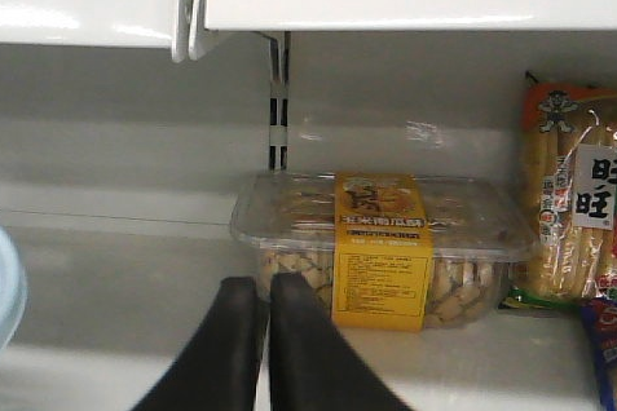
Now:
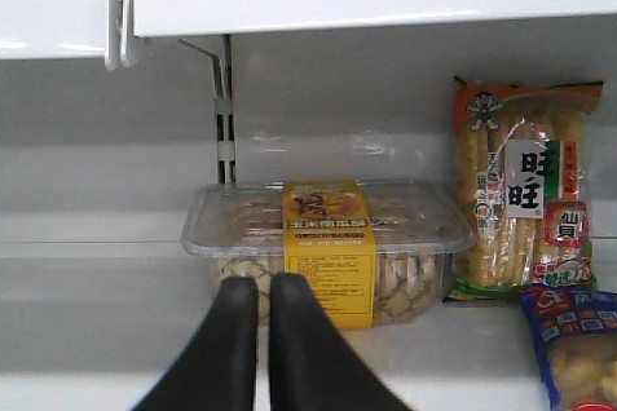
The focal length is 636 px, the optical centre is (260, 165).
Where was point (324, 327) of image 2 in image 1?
on the gripper
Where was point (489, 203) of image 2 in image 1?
[554, 209]
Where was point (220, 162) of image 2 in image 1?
[271, 147]
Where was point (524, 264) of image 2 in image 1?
[587, 276]
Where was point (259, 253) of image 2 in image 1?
[308, 247]
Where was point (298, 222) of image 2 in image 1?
[350, 218]
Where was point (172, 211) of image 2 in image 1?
[222, 194]
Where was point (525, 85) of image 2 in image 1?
[603, 86]
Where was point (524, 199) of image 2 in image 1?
[592, 208]
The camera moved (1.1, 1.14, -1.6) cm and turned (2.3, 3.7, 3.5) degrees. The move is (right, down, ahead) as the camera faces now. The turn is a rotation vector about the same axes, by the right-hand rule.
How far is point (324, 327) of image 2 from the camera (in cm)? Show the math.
Same point in image 1: it moves with the camera, so can't triangulate
Estimated depth ≈ 9.4 cm
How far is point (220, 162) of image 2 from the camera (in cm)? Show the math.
Same point in image 1: (271, 147)
Lens distortion: small
With the camera's turn undone = (271, 147) rotated by (-2.3, -3.7, -3.5) degrees = (230, 173)
Shift in y = 173 − 162 = 11 px
Pixels from centre = 173 − 165 = 8 px
Depth = (focal length × move down − pixels from centre × move ahead) ÷ shift = (636 × 1.14 − 8 × (-1.6)) ÷ 11 = (725.04 − (-12.8)) ÷ 11 = 737.84 ÷ 11 = 67.1 cm
